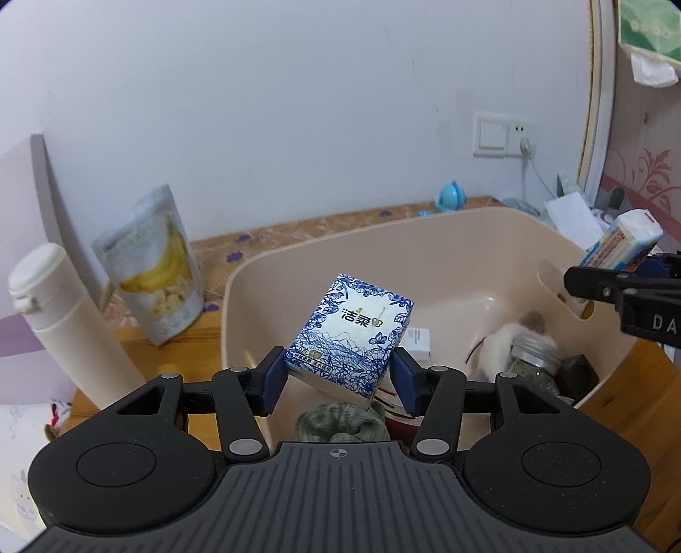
**Verify: width of the blue-and-white floral tissue pack > 7.9 cm? Write 1 for yes and 0 for no.**
0

**Please report the distance between the lens and the blue-and-white floral tissue pack.**
Around 14.2 cm.

**Is the beige plastic basket or the white flask the nearer one?**
The white flask.

**Determine the distance from the white flask at 81,350 to the blue-and-white floral tissue pack at 341,350.**
Around 21.8 cm.

